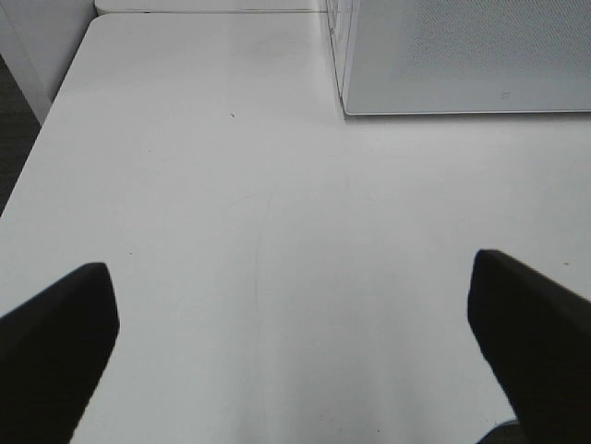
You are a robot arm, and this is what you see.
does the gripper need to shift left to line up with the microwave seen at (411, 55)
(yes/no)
no
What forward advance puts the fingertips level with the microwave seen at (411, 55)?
approximately 38.7 centimeters
